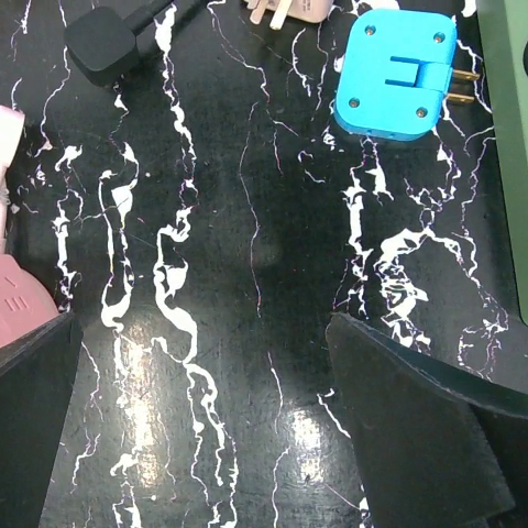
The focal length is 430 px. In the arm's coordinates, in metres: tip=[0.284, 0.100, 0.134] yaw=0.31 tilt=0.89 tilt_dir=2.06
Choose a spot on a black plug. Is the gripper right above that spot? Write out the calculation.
Black plug: at (100, 39)
Spot straight below the gripper: (248, 300)
Offset right in the image ≈ -0.078 m
Offset up in the image ≈ 0.150 m
Image right, in the arm's axes = (cos(yaw), sin(yaw)) = (cos(0.31), sin(0.31)) = (0.952, 0.305)
Image up, in the arm's axes = (-sin(yaw), cos(yaw)) = (-0.305, 0.952)
Move = offset right × image right + offset up × image up = -0.078 × (0.952, 0.305) + 0.150 × (-0.305, 0.952) = (-0.120, 0.119) m
New position = tip + move = (0.284, 0.100) + (-0.120, 0.119) = (0.164, 0.219) m
Distance to move = √((-0.120)² + 0.119²) = 0.169 m
Lined up (within 0.02 m)? 0.169 ≥ 0.02, so no
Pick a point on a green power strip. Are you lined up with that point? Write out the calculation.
Green power strip: at (524, 107)
Spot straight below the gripper: (248, 300)
Offset right in the image ≈ 0.141 m
Offset up in the image ≈ 0.098 m
Image right, in the arm's axes = (cos(yaw), sin(yaw)) = (cos(0.31), sin(0.31)) = (0.952, 0.305)
Image up, in the arm's axes = (-sin(yaw), cos(yaw)) = (-0.305, 0.952)
Move = offset right × image right + offset up × image up = 0.141 × (0.952, 0.305) + 0.098 × (-0.305, 0.952) = (0.104, 0.136) m
New position = tip + move = (0.284, 0.100) + (0.104, 0.136) = (0.388, 0.236) m
Distance to move = √(0.104² + 0.136²) = 0.171 m
Lined up (within 0.02 m)? 0.171 ≥ 0.02, so no
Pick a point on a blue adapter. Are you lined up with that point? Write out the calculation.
Blue adapter: at (396, 70)
Spot straight below the gripper: (248, 300)
Offset right in the image ≈ 0.084 m
Offset up in the image ≈ 0.127 m
Image right, in the arm's axes = (cos(yaw), sin(yaw)) = (cos(0.31), sin(0.31)) = (0.952, 0.305)
Image up, in the arm's axes = (-sin(yaw), cos(yaw)) = (-0.305, 0.952)
Move = offset right × image right + offset up × image up = 0.084 × (0.952, 0.305) + 0.127 × (-0.305, 0.952) = (0.041, 0.147) m
New position = tip + move = (0.284, 0.100) + (0.041, 0.147) = (0.325, 0.247) m
Distance to move = √(0.041² + 0.147²) = 0.153 m
Lined up (within 0.02 m)? 0.153 ≥ 0.02, so no
